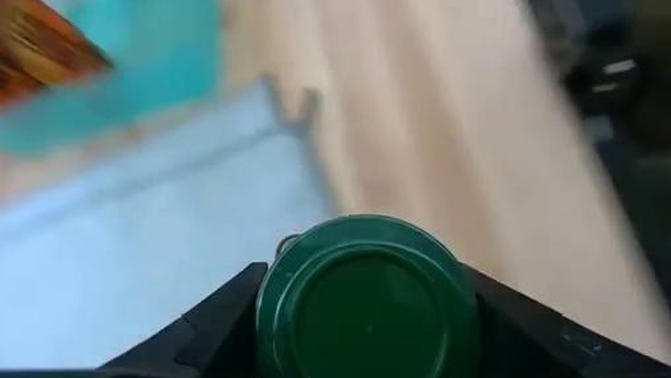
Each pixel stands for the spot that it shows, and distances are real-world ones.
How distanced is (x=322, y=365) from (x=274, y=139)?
0.844ft

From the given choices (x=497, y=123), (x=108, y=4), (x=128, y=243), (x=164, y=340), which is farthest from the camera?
(x=108, y=4)

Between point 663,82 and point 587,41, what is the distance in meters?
0.052

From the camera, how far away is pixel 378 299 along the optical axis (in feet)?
0.261

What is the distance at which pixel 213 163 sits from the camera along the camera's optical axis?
13.00 inches

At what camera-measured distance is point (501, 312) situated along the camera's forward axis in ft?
0.257

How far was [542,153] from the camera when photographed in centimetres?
26.5

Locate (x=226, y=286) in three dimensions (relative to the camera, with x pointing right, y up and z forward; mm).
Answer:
(-23, -21, 90)

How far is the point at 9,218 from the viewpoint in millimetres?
379

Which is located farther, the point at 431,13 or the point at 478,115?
the point at 431,13

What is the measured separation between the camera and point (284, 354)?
0.252 ft

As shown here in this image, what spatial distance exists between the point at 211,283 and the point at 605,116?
10.66 inches

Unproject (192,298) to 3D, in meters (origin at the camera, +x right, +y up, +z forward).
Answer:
(-0.103, -0.078, 0.299)

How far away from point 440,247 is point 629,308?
0.664 feet

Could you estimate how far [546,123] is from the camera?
0.270 metres

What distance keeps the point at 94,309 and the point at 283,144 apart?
0.195 metres

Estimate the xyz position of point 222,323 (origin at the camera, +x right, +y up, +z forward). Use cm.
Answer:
(-1.9, -2.3, 7.1)

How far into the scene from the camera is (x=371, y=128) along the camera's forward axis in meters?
0.304

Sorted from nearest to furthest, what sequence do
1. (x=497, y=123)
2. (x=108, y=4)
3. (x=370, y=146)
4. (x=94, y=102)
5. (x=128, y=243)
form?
(x=497, y=123) → (x=370, y=146) → (x=128, y=243) → (x=94, y=102) → (x=108, y=4)

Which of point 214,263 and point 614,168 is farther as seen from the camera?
point 214,263

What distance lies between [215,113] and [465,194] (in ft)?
0.671

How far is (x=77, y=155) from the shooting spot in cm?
38.0

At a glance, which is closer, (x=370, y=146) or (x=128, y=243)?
(x=370, y=146)
